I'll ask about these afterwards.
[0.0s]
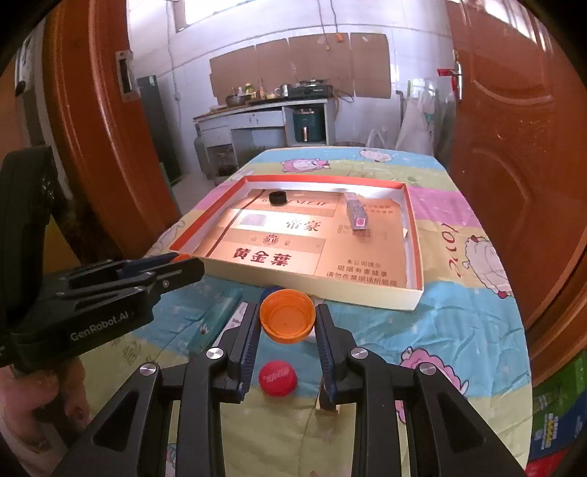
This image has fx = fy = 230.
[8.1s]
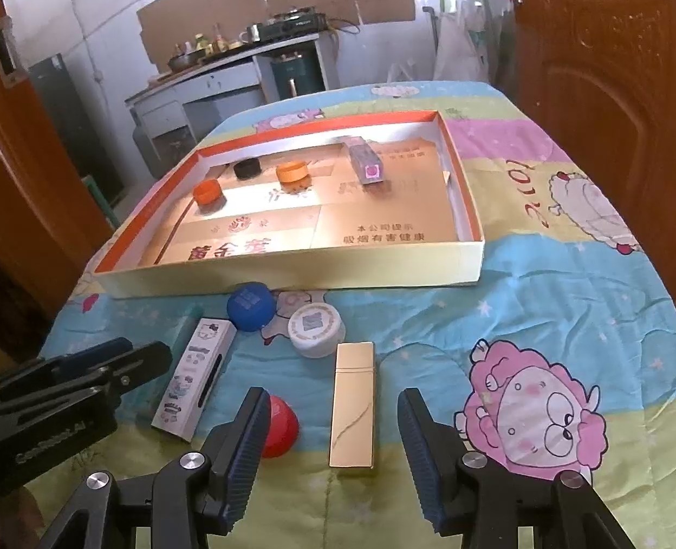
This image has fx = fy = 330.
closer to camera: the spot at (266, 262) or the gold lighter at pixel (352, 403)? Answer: gold lighter at pixel (352, 403)
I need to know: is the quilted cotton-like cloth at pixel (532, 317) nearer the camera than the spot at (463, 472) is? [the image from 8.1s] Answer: no
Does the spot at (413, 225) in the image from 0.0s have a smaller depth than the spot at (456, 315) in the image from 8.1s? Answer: no
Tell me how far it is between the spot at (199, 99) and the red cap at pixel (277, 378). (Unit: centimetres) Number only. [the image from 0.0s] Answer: 281.5
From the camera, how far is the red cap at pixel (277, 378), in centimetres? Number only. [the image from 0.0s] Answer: 15.6
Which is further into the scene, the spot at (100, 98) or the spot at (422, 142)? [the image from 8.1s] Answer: spot at (100, 98)
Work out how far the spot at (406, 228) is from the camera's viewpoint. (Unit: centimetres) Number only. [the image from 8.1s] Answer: 23.3
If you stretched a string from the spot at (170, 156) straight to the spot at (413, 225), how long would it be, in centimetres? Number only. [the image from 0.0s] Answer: 296.5
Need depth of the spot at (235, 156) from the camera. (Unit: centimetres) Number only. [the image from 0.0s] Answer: 188.1
